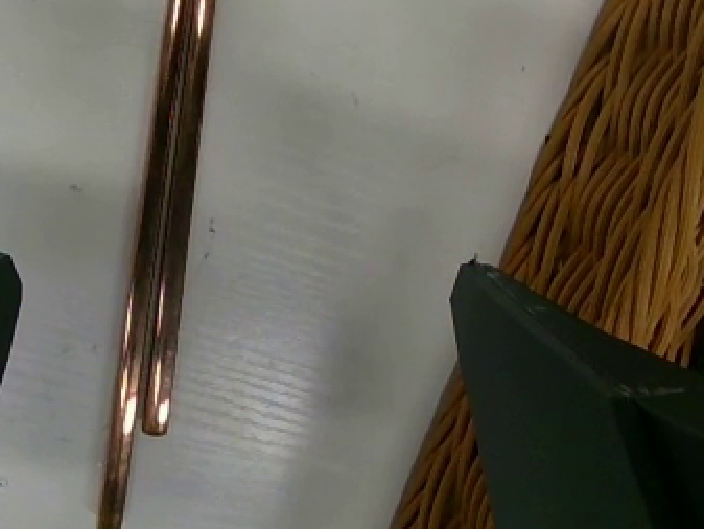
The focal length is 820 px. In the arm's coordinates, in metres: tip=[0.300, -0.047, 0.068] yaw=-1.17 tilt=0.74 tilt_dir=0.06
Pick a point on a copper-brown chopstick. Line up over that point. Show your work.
Copper-brown chopstick: at (143, 297)
Where the gripper would land: (172, 210)
Gap right in the image ≈ -0.008 m
Gap up in the image ≈ -0.022 m
Image right, in the arm's axes = (cos(yaw), sin(yaw)) = (cos(-1.17), sin(-1.17)) = (0.390, -0.921)
Image up, in the arm's axes = (-sin(yaw), cos(yaw)) = (0.921, 0.390)
Move = gap right · image right + gap up · image up = -0.008 · (0.390, -0.921) + (-0.022) · (0.921, 0.390) = (-0.023, -0.001) m
Goal = tip + move = (0.300, -0.047) + (-0.023, -0.001) = (0.277, -0.048) m
Length of the move = √((-0.023)² + (-0.001)²) = 0.023 m
Lined up before moving (within 0.02 m)? 0.023 ≥ 0.02, so no
